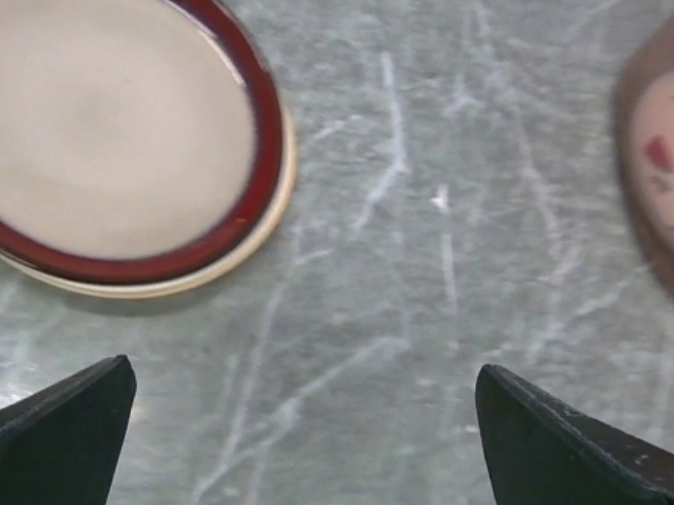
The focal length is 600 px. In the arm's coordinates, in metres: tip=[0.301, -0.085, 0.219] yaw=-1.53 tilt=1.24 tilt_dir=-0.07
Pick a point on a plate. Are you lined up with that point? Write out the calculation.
Plate: at (86, 108)
Spot straight below the gripper: (202, 454)
Error right in the picture ≈ -0.084 m
Error up in the picture ≈ 0.180 m
Picture right, in the arm's axes = (cos(yaw), sin(yaw)) = (cos(-1.53), sin(-1.53)) = (0.041, -0.999)
Picture up, in the arm's axes = (-sin(yaw), cos(yaw)) = (0.999, 0.041)
Move = error right * picture right + error up * picture up = -0.084 * (0.041, -0.999) + 0.180 * (0.999, 0.041) = (0.176, 0.091) m
Goal = tip + move = (0.301, -0.085) + (0.176, 0.091) = (0.477, 0.006) m
Length of the move = sqrt(0.176^2 + 0.091^2) = 0.198 m
Lined up (within 0.02 m)? 0.198 >= 0.02, so no
